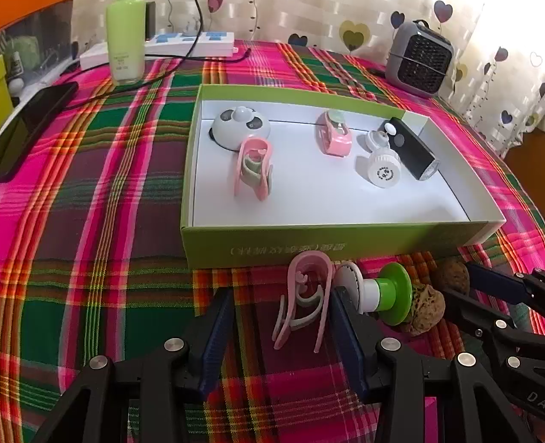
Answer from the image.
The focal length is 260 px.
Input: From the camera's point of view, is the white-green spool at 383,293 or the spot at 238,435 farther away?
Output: The white-green spool at 383,293
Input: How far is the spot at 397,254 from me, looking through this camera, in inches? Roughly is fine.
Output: 6 in
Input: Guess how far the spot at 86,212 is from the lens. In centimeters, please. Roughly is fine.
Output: 14 cm
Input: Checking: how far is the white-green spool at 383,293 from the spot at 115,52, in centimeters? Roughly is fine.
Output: 34 cm
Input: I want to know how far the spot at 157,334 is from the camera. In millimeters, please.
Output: 109 mm
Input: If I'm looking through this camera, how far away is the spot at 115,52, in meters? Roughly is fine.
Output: 0.21 m
